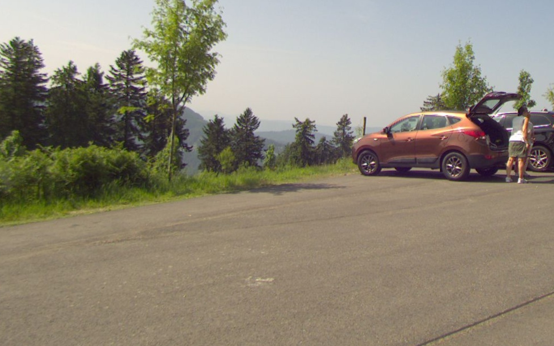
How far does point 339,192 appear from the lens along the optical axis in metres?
11.3

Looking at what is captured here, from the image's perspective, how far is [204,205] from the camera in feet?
33.8

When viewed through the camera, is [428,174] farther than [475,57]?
No

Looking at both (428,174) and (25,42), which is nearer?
(428,174)

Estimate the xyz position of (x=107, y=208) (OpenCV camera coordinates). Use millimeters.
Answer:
(-3017, 584, 10633)

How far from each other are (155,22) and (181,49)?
0.78m

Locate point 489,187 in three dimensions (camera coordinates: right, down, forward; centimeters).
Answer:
(447, 30, 1150)

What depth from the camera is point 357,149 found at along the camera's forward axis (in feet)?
49.8

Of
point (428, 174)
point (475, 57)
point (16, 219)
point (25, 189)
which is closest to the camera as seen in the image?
point (16, 219)

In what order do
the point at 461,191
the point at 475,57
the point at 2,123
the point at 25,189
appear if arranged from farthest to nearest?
1. the point at 2,123
2. the point at 475,57
3. the point at 25,189
4. the point at 461,191

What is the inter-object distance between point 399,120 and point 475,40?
12935 mm

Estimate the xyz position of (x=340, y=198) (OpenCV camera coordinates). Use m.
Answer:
(1.18, 0.46, 10.36)

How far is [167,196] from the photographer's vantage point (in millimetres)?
12292

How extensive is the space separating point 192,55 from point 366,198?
5227mm

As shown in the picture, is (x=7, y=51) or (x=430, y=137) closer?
(x=430, y=137)

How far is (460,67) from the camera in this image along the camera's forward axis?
24550mm

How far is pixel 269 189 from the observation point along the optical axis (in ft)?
40.7

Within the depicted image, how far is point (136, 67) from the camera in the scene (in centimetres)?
1247

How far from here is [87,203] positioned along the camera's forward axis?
36.2ft

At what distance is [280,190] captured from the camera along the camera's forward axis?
12.1 meters

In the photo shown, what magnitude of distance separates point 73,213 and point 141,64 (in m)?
3.73

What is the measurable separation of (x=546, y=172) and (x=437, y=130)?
10.9 ft

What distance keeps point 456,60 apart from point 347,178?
45.9 ft
